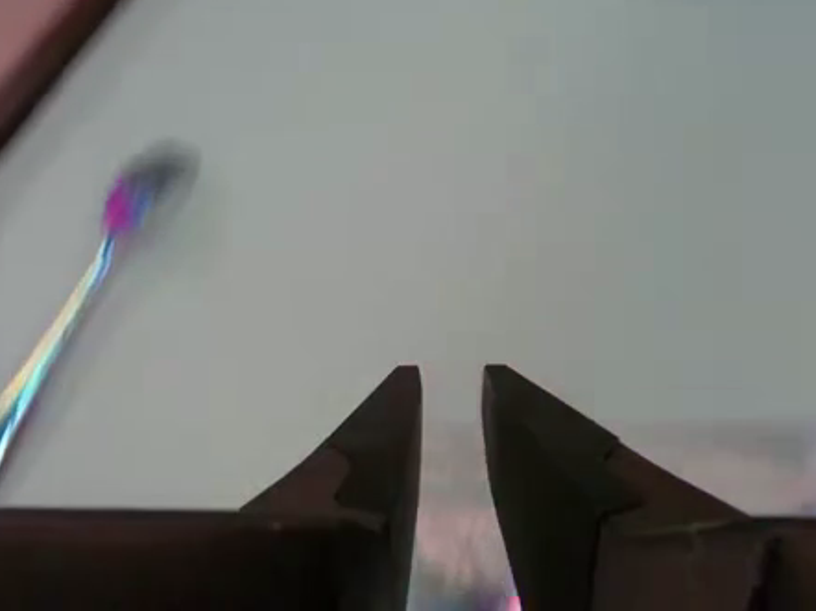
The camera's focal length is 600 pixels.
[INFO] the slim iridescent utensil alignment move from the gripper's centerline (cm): left 14 and up 0
